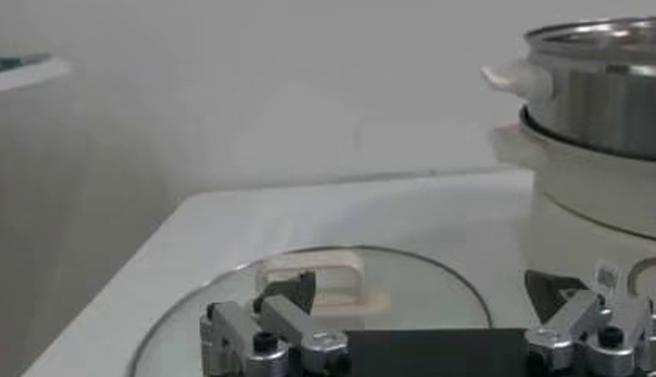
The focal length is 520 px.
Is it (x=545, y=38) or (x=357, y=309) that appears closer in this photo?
(x=357, y=309)

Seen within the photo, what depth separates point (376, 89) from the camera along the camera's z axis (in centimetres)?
72.5

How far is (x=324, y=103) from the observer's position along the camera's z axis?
74.1 centimetres

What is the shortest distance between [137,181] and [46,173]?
132 millimetres

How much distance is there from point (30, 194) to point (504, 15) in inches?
29.08

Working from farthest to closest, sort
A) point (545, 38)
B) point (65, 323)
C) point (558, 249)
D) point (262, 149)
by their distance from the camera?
point (65, 323), point (262, 149), point (545, 38), point (558, 249)

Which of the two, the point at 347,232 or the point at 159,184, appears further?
the point at 159,184

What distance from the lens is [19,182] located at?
831 millimetres

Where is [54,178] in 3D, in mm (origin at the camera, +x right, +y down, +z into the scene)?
(-400, -17, 822)

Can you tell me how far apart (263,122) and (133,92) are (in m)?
0.185

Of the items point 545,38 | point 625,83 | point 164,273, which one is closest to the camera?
point 625,83

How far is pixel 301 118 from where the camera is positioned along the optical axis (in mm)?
751

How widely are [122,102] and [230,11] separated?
0.670 ft

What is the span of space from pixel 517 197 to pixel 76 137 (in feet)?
2.057

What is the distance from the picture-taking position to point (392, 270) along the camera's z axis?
20.24 inches

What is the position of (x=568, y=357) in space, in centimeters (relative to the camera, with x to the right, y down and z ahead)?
(7.0, 4.9, 14.6)

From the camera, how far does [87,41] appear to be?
0.744m

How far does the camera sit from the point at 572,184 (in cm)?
37.0

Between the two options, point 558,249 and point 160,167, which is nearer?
point 558,249

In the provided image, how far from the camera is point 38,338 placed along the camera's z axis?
929 millimetres

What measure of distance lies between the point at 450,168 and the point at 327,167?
182 millimetres

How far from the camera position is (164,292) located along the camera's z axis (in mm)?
535

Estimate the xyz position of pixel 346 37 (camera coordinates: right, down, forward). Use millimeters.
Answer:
(26, -207, 704)
